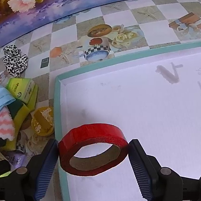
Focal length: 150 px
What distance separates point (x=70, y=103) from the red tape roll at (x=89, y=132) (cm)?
15 centimetres.
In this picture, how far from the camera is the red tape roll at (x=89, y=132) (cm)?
10 centimetres.
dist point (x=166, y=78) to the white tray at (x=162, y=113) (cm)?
6 centimetres.
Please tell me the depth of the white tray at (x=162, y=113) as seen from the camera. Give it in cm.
21 centimetres.
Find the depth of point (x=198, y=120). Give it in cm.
19 centimetres.
